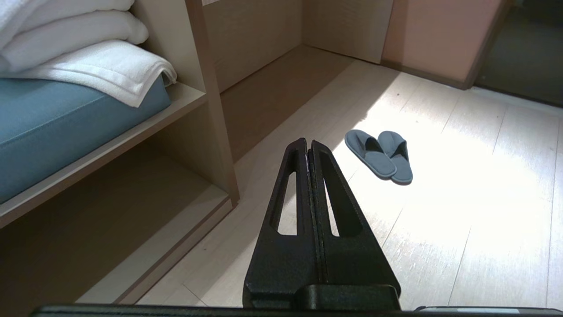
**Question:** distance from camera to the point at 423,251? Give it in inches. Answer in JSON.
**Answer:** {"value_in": 32.2}

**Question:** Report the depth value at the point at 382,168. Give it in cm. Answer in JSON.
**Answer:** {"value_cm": 103.6}

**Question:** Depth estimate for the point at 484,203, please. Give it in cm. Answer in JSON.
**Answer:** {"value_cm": 93.3}

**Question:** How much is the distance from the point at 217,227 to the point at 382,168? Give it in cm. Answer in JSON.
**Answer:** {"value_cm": 61.1}

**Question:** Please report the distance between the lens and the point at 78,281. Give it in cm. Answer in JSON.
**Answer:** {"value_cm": 70.7}

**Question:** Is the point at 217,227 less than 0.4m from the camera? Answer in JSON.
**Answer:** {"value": false}

